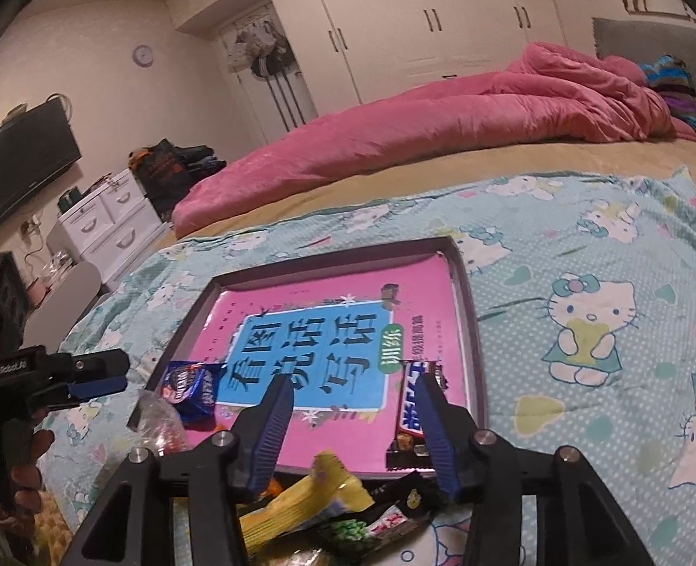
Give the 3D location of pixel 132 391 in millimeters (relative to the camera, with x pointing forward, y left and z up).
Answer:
(303, 292, -139)

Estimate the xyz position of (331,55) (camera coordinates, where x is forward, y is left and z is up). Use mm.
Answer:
(1969, 153, 1936)

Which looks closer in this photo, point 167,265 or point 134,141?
point 167,265

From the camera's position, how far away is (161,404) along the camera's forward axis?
15.8cm

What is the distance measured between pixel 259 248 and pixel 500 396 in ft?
1.322

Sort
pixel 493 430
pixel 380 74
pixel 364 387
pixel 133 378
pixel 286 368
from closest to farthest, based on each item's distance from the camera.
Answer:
pixel 493 430 < pixel 364 387 < pixel 286 368 < pixel 133 378 < pixel 380 74

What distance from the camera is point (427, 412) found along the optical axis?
9.6cm

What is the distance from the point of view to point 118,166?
4.683 ft

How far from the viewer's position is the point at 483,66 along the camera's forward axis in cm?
181.7

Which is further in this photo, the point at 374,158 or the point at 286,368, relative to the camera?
the point at 374,158

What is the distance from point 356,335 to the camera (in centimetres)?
25.8

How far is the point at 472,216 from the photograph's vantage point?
1.131ft

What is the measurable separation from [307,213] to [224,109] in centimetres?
298.1

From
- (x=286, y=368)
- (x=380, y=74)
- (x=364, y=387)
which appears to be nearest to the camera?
(x=364, y=387)

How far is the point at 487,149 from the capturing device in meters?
0.556

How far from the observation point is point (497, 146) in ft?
1.801

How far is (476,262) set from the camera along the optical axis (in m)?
0.286

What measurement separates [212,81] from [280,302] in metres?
3.290

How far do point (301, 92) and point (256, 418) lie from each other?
3.425 metres

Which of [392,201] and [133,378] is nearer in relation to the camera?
[133,378]

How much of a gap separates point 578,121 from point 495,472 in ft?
2.623

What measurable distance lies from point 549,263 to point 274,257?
1.171 feet

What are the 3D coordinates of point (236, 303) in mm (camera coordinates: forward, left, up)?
(354, 140, -24)
